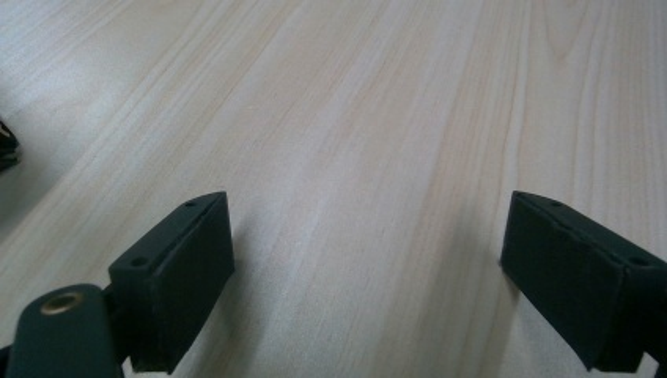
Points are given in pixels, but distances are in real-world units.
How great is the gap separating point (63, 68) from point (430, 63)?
0.504 ft

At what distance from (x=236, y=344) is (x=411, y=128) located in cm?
9.2

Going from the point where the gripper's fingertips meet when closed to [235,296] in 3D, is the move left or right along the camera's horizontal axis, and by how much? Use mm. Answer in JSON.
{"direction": "left", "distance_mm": 38}

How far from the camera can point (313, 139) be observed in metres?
0.125

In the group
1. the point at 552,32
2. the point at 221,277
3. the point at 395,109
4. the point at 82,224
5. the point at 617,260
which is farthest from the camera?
the point at 552,32

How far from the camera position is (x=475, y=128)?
0.421 ft

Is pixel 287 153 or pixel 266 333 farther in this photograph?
pixel 287 153

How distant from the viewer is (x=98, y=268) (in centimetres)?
10.1

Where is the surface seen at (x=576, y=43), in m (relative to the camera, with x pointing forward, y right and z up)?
(0.152, 0.109, 0.066)

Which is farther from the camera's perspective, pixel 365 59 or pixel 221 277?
pixel 365 59

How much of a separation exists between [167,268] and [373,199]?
68 millimetres

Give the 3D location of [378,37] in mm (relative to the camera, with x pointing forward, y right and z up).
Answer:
(152, 20, 68)

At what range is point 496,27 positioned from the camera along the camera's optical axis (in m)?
0.157

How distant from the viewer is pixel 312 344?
0.092m

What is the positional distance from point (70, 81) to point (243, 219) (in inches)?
3.91

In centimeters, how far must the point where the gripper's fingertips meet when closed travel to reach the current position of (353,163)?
1.8

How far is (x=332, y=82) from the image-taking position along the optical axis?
139mm

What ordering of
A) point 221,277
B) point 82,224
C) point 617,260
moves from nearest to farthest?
point 617,260, point 221,277, point 82,224

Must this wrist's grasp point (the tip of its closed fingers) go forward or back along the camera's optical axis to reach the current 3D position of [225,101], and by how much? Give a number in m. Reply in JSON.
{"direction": "forward", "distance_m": 0.020}

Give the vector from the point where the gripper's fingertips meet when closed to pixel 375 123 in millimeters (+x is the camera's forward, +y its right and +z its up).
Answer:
(15, 6, 32)

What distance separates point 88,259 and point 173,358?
0.060m

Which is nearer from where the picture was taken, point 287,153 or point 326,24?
point 287,153

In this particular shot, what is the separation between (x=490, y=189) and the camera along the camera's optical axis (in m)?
0.115

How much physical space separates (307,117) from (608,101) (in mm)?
120

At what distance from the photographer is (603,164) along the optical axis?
0.397 feet

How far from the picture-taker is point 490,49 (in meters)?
0.149

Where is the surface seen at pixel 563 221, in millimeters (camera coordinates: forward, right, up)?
(74, 50, -7)
